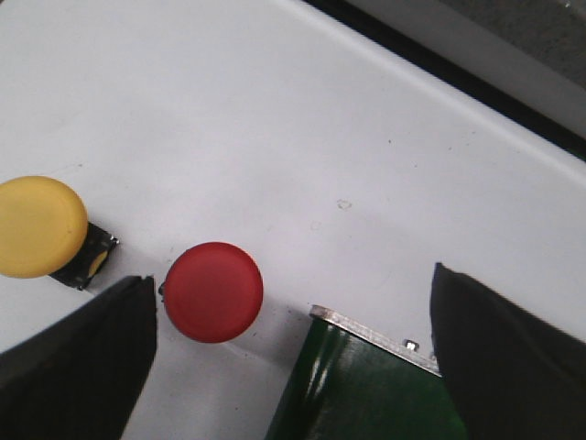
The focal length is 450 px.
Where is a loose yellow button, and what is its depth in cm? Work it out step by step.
Position in the image: (36, 225)
Endpoints: (47, 275), (64, 183)
Size in the image = √((64 − 47)² + (275 − 183)²) = 94 px
Actual size ≈ 3.5 cm
Depth = focal length × actual size / size in the image = 450 × 3.5 / 94 = 16.8 cm
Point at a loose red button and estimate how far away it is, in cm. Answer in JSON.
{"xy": [213, 291], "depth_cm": 17.5}
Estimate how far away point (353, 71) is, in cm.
30.4
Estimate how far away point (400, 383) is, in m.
0.186
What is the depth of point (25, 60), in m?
0.257
